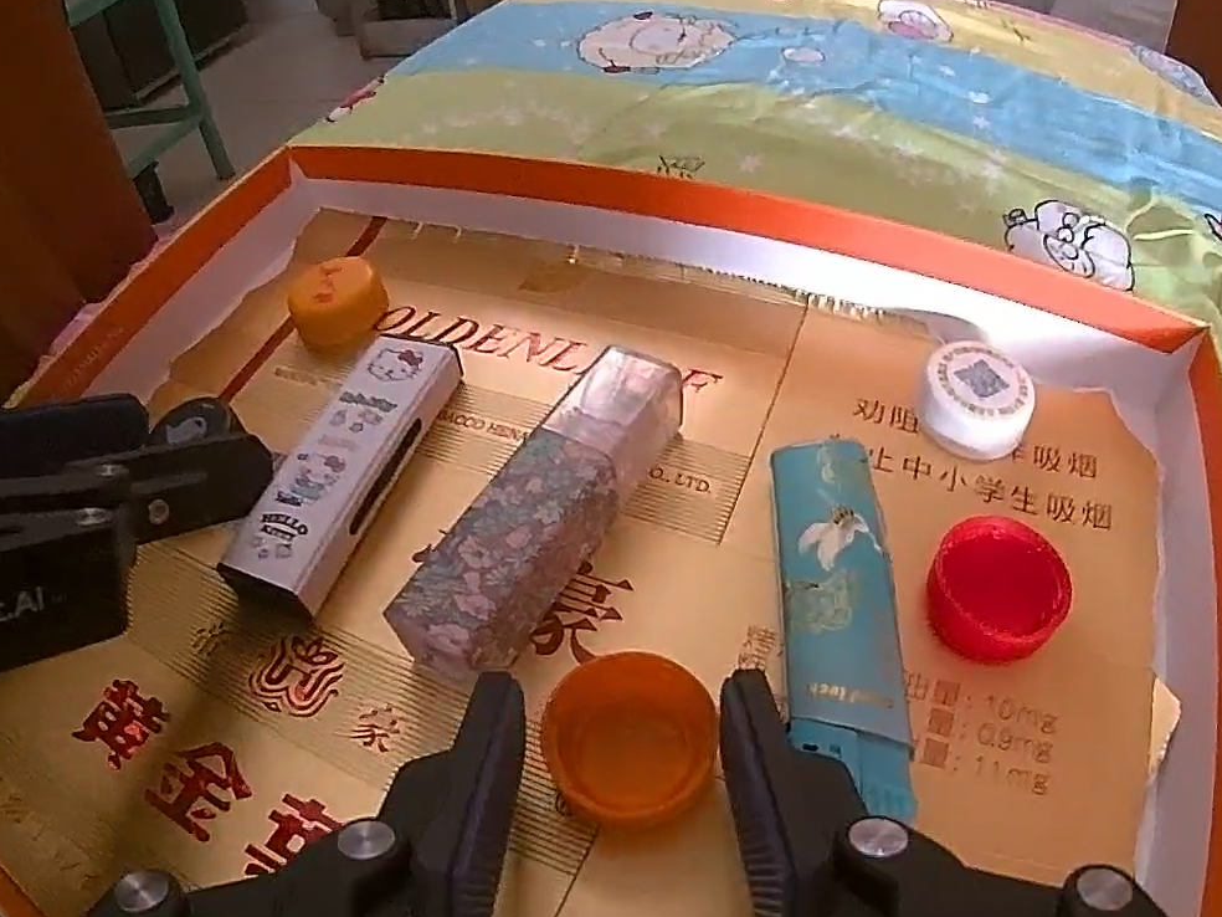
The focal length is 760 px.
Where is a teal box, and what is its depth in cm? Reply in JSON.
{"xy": [842, 599], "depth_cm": 13.8}
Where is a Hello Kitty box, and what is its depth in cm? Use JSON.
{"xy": [345, 487], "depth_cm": 16.1}
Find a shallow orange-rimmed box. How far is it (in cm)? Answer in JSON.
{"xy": [761, 214], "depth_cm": 19.3}
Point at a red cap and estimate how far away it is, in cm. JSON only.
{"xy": [997, 589], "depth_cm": 14.1}
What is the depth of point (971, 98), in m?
0.305
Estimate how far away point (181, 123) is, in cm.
127.4
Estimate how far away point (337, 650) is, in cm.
15.0
